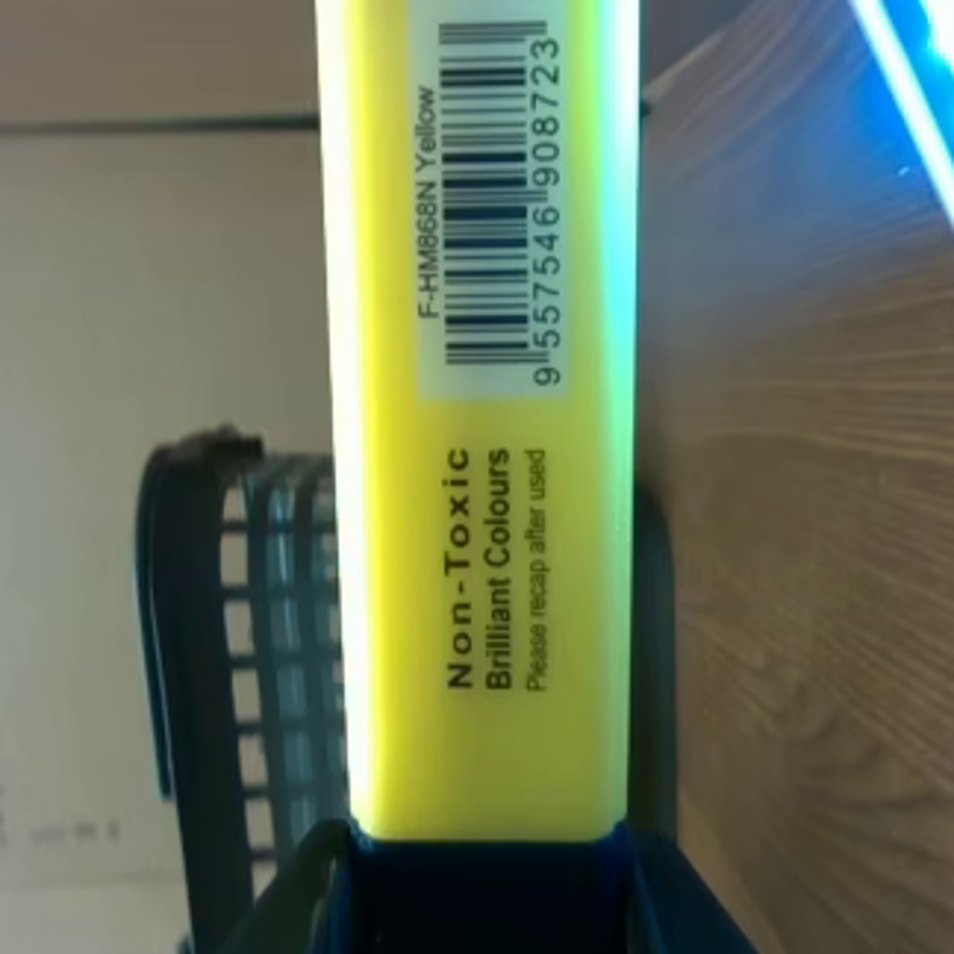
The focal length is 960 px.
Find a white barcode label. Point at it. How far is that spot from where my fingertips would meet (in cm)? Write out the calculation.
Where the fingertips would meet: pixel (504, 876), depth ≈ 9.5 cm
White barcode label: pixel (487, 78), depth ≈ 7.2 cm
Forward = object depth − fingertip depth = 7.2 − 9.5 = -2.3 cm
Right of the fingertips ≈ -0.1 cm
Down from the fingertips ≈ -6.9 cm
Straight-line distance = √(forward² + right² + down²) = √((-2.3)² + (-0.1)² + (-6.9)²) = 7.3 cm
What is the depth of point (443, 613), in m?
0.079
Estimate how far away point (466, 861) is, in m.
0.082
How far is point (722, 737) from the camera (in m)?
0.454
